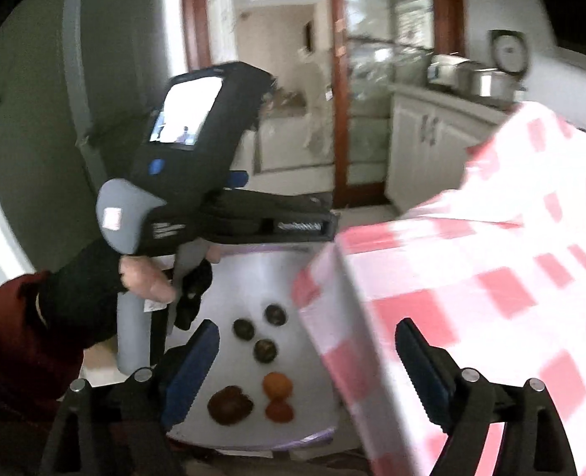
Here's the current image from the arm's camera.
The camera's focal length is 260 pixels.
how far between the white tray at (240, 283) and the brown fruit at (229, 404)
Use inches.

About 9.7 inches

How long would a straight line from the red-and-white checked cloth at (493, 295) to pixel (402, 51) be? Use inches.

About 64.5 inches

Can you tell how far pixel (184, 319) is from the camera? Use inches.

About 6.7 inches

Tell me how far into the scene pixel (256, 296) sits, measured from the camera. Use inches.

About 20.3 inches

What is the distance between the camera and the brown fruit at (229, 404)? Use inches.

About 12.6 inches

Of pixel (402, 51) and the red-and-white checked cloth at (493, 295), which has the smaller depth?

The red-and-white checked cloth at (493, 295)

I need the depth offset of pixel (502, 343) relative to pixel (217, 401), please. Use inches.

About -6.6 inches

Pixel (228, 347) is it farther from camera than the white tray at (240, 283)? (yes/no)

No

